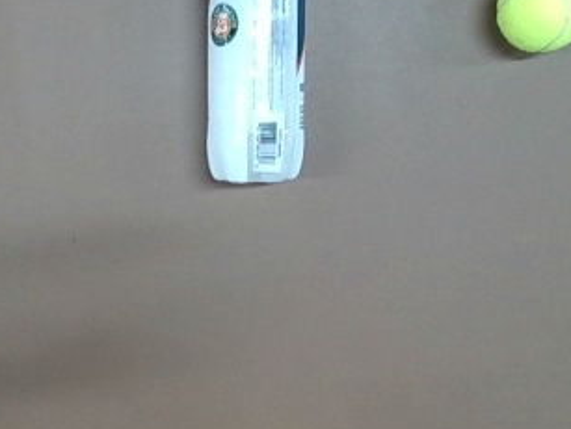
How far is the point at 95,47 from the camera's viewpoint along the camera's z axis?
58.1cm

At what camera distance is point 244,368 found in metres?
0.636

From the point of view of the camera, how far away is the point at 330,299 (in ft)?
2.092

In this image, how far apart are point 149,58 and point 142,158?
8.1 cm

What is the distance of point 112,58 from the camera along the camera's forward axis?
58.5 cm

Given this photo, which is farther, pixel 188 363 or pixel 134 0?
pixel 188 363

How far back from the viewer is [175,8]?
58.7 centimetres

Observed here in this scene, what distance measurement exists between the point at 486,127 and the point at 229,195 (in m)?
0.219

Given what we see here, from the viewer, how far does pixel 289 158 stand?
551 millimetres

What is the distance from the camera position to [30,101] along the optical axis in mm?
579

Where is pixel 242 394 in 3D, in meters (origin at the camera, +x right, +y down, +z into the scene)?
(-0.039, 0.162, 0.639)

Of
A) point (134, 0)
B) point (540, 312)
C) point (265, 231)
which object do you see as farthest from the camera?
point (540, 312)

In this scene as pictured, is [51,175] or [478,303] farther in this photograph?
[478,303]

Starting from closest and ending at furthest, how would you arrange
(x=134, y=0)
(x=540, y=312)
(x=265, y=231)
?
(x=134, y=0)
(x=265, y=231)
(x=540, y=312)

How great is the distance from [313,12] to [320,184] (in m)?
0.139

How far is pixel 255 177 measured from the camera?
54.9cm

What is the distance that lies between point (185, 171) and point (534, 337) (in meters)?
0.341

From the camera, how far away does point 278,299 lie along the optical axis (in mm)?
631

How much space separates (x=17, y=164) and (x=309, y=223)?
0.252 meters

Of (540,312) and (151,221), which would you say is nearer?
(151,221)

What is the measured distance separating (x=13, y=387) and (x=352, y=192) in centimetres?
34.4

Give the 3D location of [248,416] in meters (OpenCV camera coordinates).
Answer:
(-0.034, 0.184, 0.643)

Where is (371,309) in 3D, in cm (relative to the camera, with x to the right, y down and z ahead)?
(7.3, 8.4, 64.3)
